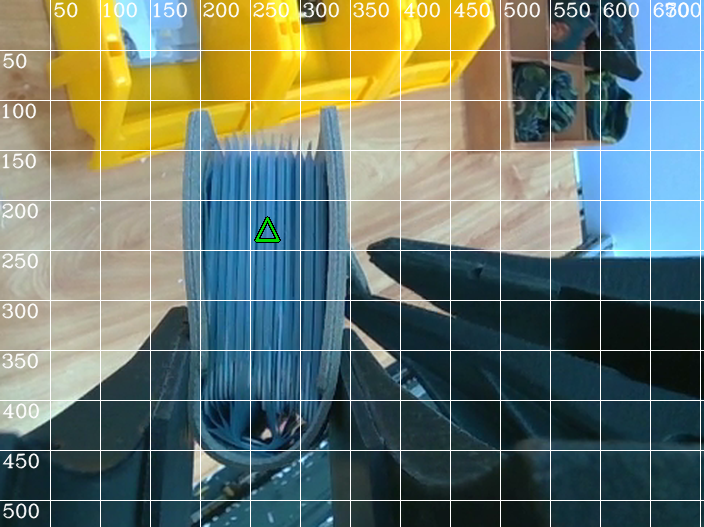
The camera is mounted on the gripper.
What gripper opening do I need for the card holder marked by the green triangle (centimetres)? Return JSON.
{"value_cm": 3.0}
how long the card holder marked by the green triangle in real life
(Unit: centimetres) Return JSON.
{"value_cm": 6.3}
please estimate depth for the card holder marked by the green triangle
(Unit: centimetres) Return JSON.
{"value_cm": 12.1}
